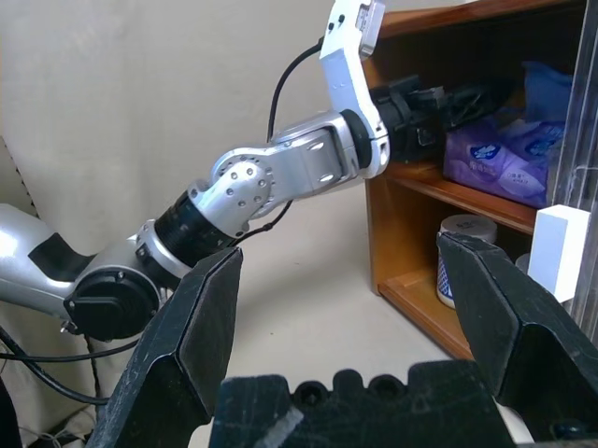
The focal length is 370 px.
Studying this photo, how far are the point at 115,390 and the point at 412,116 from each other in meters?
0.253

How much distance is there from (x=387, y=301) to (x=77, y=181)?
531 millimetres

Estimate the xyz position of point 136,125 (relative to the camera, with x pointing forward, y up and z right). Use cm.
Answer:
(62.3, 17.1, -26.9)

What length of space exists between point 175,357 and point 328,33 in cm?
24.4

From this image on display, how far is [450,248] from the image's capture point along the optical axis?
0.100 meters

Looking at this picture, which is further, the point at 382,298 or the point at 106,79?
the point at 106,79

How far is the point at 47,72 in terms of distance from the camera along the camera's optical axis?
1.778 ft

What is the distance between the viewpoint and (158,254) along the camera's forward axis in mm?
271

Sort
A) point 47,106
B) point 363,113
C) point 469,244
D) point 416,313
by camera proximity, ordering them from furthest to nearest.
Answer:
point 47,106, point 416,313, point 363,113, point 469,244

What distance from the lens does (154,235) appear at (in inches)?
10.83

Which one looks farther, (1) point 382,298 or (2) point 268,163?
(1) point 382,298

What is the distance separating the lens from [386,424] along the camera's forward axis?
0.056m

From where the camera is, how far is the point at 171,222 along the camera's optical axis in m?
0.270

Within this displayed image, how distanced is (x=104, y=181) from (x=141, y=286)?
1.431ft

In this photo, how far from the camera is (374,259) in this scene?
1.309ft

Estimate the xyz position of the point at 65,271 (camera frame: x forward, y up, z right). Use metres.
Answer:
(0.280, -0.035, -0.176)

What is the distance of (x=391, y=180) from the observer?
33.1cm

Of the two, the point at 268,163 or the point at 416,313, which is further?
the point at 416,313

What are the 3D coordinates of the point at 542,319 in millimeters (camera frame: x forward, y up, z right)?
(66, -17, 45)

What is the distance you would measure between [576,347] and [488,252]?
0.097 ft

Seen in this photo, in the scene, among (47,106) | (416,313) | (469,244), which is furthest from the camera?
(47,106)

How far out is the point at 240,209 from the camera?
0.263 m
